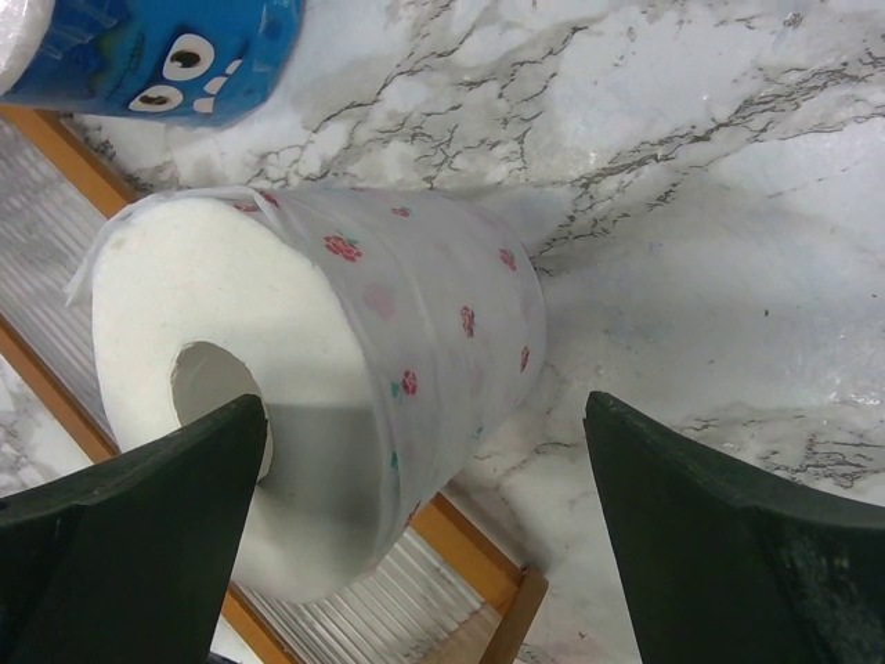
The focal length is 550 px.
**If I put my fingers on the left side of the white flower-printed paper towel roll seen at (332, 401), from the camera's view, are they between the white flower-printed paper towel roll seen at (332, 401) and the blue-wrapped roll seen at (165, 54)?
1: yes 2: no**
1

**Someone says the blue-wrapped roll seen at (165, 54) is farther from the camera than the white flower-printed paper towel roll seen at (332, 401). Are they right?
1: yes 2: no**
1

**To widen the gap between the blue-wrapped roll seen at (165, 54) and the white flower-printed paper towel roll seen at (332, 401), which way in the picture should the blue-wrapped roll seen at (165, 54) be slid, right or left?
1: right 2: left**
2

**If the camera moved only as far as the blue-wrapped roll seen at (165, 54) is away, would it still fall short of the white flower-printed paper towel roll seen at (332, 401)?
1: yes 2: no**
2

